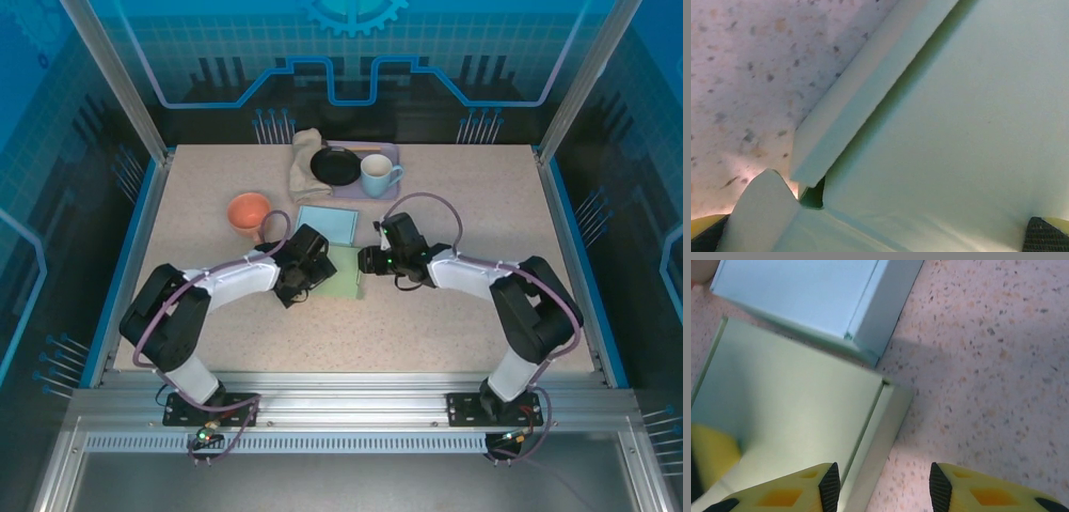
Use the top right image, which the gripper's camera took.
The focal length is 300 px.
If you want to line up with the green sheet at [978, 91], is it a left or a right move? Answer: Right
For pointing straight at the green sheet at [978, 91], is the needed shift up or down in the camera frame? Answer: Up
